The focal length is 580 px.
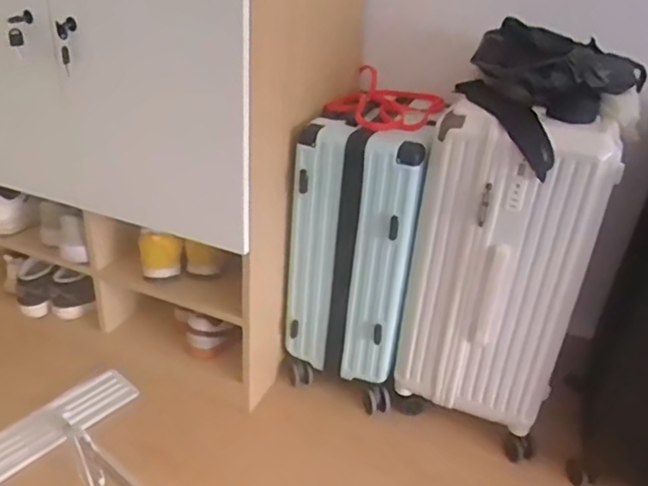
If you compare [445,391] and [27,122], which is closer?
[27,122]

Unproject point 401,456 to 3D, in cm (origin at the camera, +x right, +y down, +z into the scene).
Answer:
(15.6, 43.2, 117.9)

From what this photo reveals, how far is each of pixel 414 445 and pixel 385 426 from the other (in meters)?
0.078

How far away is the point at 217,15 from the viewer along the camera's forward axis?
2.926 ft

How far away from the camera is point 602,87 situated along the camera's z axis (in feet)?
3.283

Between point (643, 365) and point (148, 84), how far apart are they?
1181mm

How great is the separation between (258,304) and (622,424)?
900mm

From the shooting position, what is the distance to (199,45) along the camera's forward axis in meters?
0.931

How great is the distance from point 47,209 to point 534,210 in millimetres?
1030

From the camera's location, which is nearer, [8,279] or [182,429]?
[182,429]

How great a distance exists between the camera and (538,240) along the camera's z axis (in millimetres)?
1025

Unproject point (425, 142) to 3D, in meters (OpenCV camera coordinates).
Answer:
(0.185, -0.183, 1.064)

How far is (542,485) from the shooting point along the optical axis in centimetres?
117.4

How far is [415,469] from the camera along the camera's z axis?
1166mm

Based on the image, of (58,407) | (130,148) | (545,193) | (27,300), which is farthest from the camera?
(27,300)

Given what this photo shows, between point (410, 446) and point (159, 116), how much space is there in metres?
0.818

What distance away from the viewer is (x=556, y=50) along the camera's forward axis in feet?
3.409

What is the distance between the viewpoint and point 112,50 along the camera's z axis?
1.003 m

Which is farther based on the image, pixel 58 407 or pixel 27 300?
pixel 27 300

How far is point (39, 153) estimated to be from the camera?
1.174 m

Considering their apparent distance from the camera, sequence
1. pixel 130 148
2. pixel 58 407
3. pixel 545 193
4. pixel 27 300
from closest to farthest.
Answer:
pixel 545 193 → pixel 130 148 → pixel 58 407 → pixel 27 300

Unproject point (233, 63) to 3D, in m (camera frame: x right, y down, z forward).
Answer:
(-0.143, -0.281, 0.909)

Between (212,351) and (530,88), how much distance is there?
84.0 centimetres
